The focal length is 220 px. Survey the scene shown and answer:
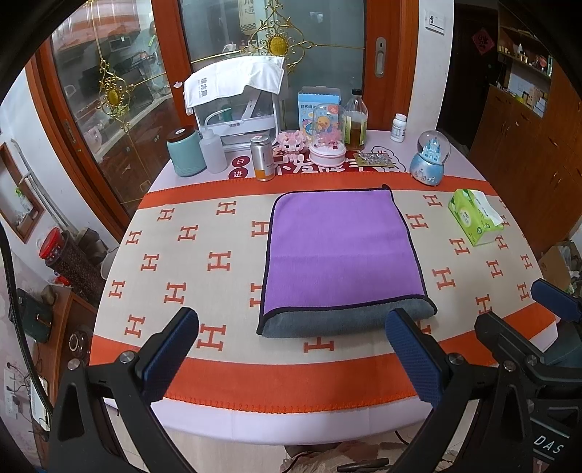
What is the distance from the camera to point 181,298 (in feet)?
1.237

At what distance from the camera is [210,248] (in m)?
0.444

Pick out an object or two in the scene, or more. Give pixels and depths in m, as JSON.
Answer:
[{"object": "white box", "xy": [236, 106], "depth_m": 0.557}, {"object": "teal jar", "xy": [186, 151], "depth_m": 0.546}, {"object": "green tissue pack", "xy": [477, 217], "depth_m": 0.375}, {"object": "snow globe", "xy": [431, 156], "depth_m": 0.480}, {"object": "orange-and-cream cloth", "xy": [189, 262], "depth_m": 0.425}, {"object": "duck dome", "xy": [327, 135], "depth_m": 0.547}]

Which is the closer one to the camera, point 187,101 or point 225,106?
point 187,101

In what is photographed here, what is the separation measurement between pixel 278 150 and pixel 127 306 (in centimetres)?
60.2

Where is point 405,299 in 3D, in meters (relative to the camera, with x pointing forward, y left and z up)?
(0.338, -0.196, -0.090)

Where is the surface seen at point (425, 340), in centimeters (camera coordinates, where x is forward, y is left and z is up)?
(7.6, -5.8, -4.0)

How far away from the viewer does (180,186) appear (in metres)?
0.586

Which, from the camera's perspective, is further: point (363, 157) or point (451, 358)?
point (363, 157)

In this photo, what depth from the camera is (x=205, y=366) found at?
302mm

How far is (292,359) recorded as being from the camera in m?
0.308

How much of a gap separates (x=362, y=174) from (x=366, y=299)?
35.9 centimetres

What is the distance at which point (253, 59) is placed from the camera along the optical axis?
0.462 meters

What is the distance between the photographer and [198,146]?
561 millimetres

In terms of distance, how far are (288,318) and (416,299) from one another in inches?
8.64

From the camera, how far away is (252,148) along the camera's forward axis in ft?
1.630

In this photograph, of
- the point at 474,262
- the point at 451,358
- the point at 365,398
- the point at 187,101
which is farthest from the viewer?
the point at 187,101

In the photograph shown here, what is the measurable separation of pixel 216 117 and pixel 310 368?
27.11 inches
